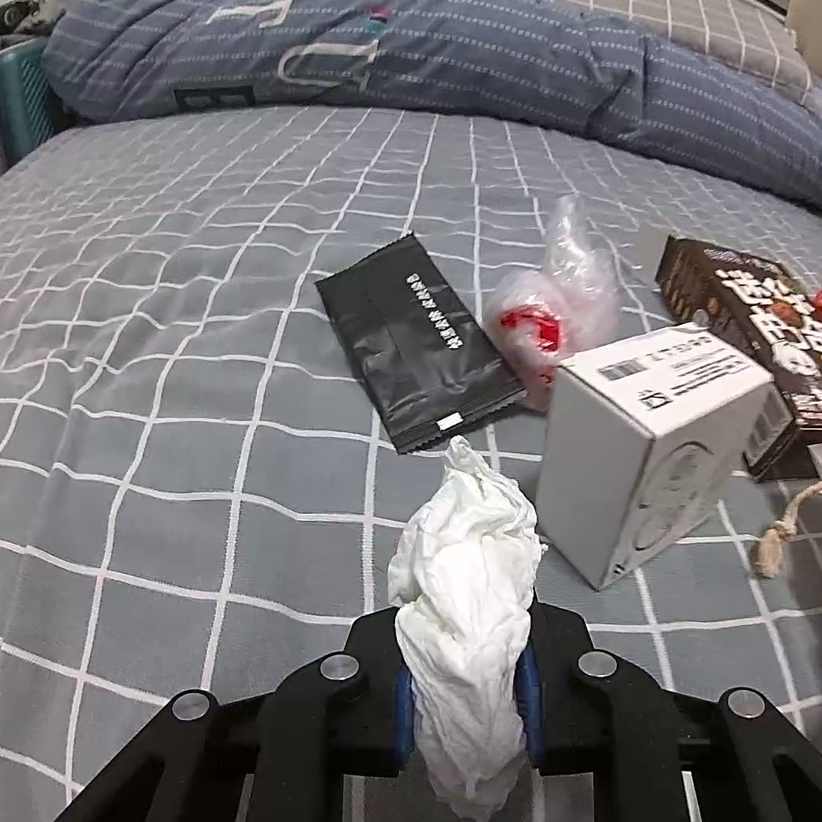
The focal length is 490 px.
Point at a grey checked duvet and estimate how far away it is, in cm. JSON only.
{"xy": [120, 479], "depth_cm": 15.1}
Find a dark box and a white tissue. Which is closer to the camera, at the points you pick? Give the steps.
Dark box: at (744, 297), depth ≈ 22.2 cm
White tissue: at (467, 557), depth ≈ 9.5 cm
Depths: 9.5 < 22.2
Closer to the camera: white tissue
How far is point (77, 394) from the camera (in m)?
0.175
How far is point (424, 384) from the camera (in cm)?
20.3
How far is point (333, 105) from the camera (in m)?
0.577
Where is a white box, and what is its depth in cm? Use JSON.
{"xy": [651, 418], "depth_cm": 11.9}
